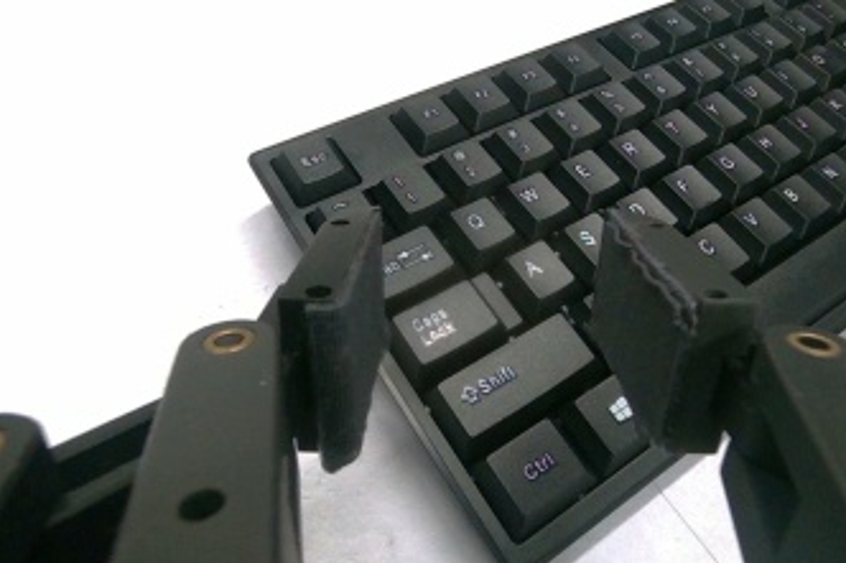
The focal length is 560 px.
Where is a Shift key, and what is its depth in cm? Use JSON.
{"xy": [495, 396], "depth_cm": 12.1}
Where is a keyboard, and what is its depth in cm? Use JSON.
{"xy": [758, 121], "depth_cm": 18.0}
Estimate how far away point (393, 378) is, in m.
0.125
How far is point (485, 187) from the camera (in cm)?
15.3
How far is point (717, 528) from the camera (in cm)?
12.9
